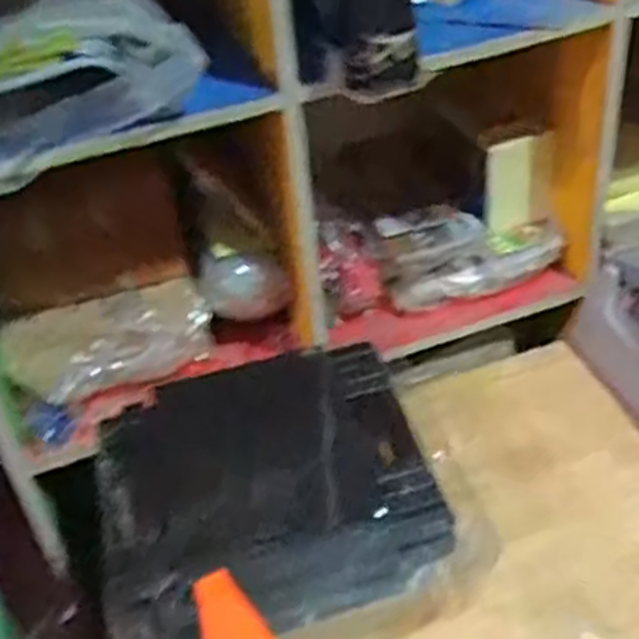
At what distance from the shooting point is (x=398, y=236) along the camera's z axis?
0.904 meters

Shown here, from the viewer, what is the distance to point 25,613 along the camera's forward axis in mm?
1068

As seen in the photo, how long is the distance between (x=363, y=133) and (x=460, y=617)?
1.848 feet

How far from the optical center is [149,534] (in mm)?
711

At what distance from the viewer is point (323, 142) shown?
1.057 meters

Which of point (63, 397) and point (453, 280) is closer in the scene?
point (63, 397)

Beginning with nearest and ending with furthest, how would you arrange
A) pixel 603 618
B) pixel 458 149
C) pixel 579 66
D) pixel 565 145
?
pixel 603 618
pixel 579 66
pixel 565 145
pixel 458 149

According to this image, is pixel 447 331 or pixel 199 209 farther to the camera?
pixel 447 331

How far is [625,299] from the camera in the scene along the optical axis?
0.844 m

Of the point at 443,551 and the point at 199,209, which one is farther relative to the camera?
the point at 199,209

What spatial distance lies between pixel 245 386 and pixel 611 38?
1.436 feet

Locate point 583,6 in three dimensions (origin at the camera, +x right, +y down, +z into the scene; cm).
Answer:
(22.3, -26.5, 73.8)

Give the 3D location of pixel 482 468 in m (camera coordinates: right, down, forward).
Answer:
(0.145, 0.133, 0.786)

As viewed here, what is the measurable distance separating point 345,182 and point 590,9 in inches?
16.51

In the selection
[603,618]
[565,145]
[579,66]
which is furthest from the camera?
[565,145]

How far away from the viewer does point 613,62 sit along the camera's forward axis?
0.776 m

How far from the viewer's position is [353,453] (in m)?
0.749

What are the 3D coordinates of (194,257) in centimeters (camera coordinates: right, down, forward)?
(-12.4, -6.2, 86.6)

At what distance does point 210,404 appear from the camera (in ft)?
2.515

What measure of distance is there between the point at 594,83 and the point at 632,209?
16.9 centimetres

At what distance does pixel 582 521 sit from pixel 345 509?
0.667ft

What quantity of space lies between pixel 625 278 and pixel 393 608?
38.9 centimetres

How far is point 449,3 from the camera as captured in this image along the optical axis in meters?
0.781
